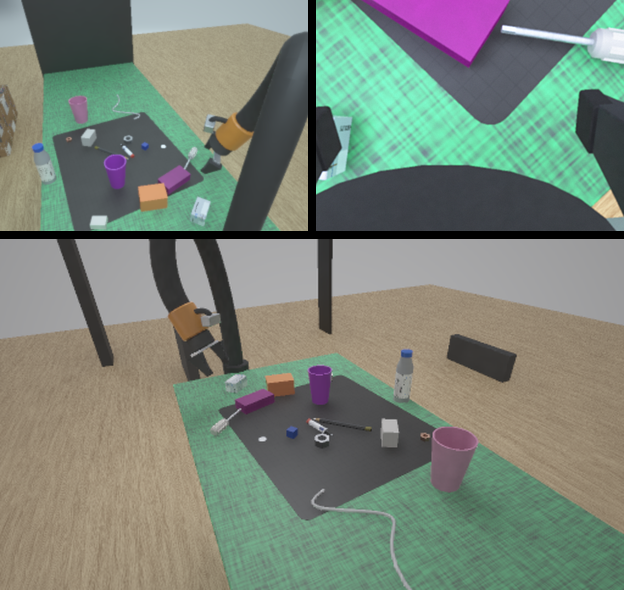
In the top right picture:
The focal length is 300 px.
Q1. Robot, how far are your fingertips from the screwdriver seen at x=608, y=44? Give it in inches.
A1. From the fingertips, the distance to the screwdriver seen at x=608, y=44 comes to 5.8 inches.

